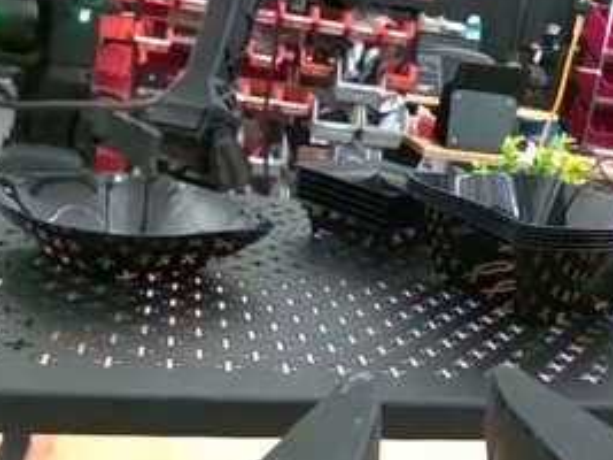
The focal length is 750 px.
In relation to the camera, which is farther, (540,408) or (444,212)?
(444,212)

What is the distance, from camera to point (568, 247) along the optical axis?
0.835 ft

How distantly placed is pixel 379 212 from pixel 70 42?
352mm

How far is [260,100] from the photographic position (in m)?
2.323

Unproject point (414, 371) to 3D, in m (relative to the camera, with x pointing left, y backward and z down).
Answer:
(-0.033, -0.219, 0.042)

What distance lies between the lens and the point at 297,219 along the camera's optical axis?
0.369 metres

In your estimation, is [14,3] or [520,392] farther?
[14,3]

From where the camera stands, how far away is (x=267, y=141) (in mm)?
2361

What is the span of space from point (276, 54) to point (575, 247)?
6.935 feet

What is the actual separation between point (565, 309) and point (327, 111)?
6.795 ft

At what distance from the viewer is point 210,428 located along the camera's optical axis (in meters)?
0.192

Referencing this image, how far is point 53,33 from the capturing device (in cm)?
56.5

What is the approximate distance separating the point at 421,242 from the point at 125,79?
7.258 ft

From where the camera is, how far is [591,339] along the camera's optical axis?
259mm

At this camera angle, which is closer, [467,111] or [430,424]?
[430,424]

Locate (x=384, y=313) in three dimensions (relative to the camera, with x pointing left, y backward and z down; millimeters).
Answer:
(-28, -262, 30)

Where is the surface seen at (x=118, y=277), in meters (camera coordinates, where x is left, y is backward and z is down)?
(0.066, -0.266, 0.017)

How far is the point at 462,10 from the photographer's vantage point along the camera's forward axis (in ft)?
13.651

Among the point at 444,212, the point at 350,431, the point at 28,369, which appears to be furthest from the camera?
the point at 444,212

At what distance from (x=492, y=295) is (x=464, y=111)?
7.021 feet

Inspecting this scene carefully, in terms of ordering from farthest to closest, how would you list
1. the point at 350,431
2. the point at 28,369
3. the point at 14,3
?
the point at 14,3 > the point at 28,369 > the point at 350,431

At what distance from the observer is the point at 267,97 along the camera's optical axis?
2321mm

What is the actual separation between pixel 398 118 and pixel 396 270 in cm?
209.6
